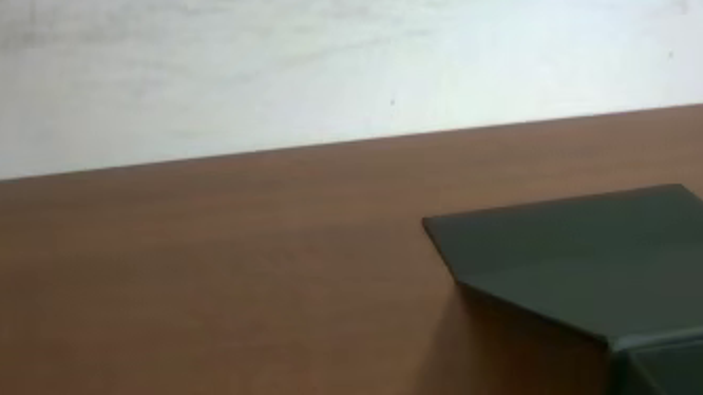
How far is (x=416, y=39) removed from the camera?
1.973ft

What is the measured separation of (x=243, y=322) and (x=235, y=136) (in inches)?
9.84

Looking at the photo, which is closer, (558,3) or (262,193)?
(262,193)

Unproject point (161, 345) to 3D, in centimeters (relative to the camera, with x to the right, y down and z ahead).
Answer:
(-10.8, 8.4, 38.3)

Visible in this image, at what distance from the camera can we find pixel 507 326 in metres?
0.388

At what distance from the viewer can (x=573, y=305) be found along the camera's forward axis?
33.6cm

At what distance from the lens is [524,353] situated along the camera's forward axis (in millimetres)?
367

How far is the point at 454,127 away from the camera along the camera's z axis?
0.646 metres

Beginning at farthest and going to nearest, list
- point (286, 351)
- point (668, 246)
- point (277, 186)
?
point (277, 186)
point (668, 246)
point (286, 351)

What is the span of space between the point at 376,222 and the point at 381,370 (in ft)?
0.518

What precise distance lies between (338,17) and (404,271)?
0.808 feet

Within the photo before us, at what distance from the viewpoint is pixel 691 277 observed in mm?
361

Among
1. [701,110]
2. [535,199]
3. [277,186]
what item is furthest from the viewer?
[701,110]

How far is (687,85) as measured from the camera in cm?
66.9

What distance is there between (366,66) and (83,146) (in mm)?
256

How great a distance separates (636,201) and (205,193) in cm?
32.9

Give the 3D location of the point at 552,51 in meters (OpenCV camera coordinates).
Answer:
(0.180, -0.130, 0.629)

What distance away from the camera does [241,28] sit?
57.1cm

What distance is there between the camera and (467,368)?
358 millimetres

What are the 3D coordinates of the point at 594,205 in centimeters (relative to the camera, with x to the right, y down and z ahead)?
(17.7, 0.7, 50.8)

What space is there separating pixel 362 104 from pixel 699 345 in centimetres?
41.1

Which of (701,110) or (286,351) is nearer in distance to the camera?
(286,351)

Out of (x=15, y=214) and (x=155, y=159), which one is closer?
(x=15, y=214)
